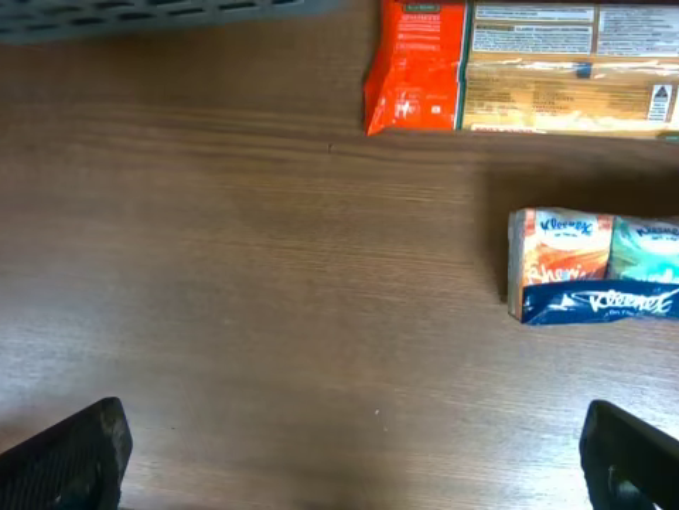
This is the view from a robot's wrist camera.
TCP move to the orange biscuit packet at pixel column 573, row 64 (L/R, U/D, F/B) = Right: 0.139 m, then up: 0.060 m, then forward: 0.249 m
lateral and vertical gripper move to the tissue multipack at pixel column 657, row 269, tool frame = Right: 0.172 m, then down: 0.046 m
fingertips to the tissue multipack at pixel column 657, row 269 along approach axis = 0.164 m
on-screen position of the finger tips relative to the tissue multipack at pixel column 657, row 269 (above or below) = Below
